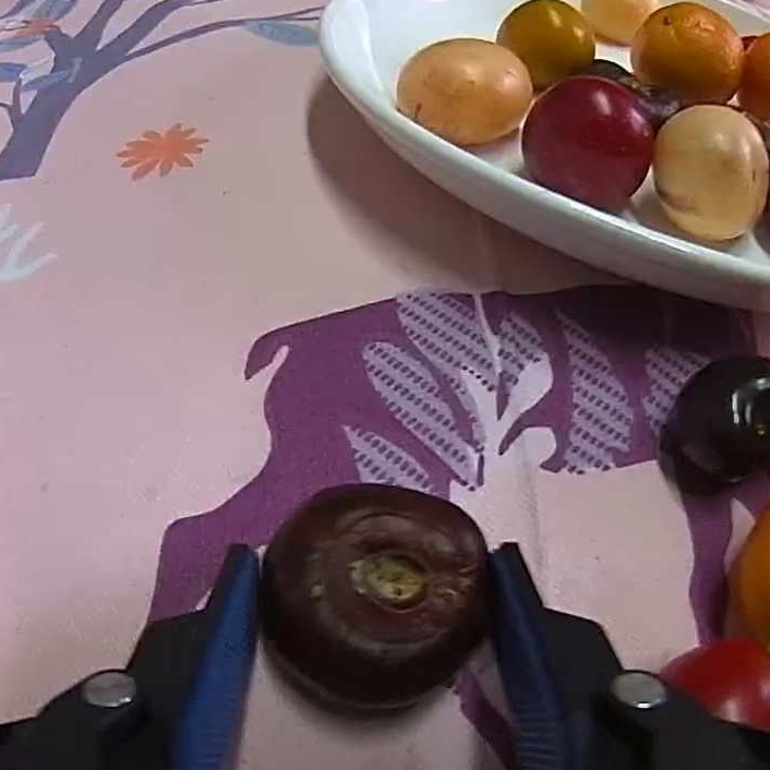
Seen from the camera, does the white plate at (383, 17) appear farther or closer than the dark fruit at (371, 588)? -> farther
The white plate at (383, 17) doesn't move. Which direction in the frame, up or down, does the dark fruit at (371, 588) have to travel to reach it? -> up
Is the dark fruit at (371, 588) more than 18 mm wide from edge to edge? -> yes
